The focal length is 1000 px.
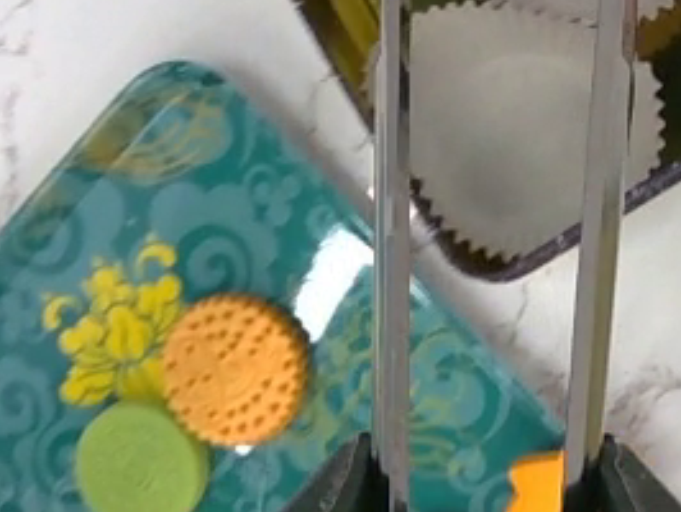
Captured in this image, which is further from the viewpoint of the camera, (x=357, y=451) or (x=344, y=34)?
(x=344, y=34)

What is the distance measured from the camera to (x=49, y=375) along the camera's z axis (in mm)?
355

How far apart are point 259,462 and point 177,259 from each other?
2.81 inches

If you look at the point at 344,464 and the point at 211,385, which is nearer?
the point at 344,464

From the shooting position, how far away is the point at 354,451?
141mm

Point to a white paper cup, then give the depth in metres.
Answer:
(485, 121), 0.298 metres

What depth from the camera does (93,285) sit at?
349mm

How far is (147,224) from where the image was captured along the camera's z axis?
0.34 metres

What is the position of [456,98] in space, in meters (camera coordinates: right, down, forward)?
(0.035, -0.046, 0.296)

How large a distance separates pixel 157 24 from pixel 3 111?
6.3cm

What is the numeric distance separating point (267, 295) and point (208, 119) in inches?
2.35

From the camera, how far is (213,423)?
1.064ft

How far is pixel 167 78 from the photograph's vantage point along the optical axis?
0.33 m

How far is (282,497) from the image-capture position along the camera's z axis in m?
0.33

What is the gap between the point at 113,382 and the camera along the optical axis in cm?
34.8

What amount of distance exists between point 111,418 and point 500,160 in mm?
153

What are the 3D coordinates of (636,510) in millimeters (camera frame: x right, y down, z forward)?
(33, 29, 108)

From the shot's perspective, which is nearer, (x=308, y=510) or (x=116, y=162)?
(x=308, y=510)
